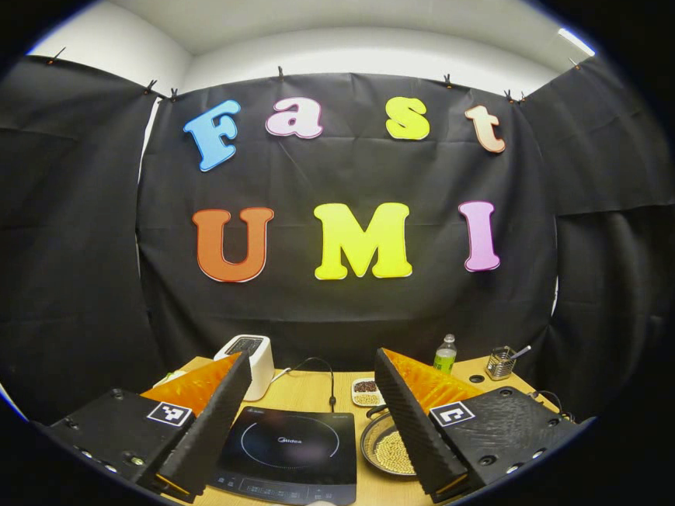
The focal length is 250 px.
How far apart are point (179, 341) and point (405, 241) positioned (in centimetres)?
100.6

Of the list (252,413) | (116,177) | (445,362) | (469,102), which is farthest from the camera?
(469,102)

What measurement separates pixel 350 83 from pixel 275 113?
0.350 meters

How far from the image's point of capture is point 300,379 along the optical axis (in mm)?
699

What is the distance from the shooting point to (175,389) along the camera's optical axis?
0.081 meters

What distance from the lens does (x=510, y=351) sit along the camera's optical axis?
0.595 metres

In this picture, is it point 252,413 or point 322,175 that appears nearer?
point 252,413

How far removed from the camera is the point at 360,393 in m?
0.609

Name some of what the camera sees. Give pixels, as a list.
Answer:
- cooktop (288, 453)
- pot (385, 450)

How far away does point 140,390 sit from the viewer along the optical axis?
2.025 ft

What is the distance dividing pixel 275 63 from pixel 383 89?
1.902ft

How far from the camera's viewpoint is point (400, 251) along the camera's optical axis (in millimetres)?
842

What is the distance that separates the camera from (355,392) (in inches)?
24.43

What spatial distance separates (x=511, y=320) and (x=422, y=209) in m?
0.683

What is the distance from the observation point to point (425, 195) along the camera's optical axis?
834 mm

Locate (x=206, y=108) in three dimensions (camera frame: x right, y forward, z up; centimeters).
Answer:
(-56.2, 80.0, 72.2)

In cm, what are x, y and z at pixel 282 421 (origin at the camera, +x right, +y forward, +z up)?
(-11.5, 43.3, -43.9)

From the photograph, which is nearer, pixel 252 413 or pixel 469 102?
pixel 252 413
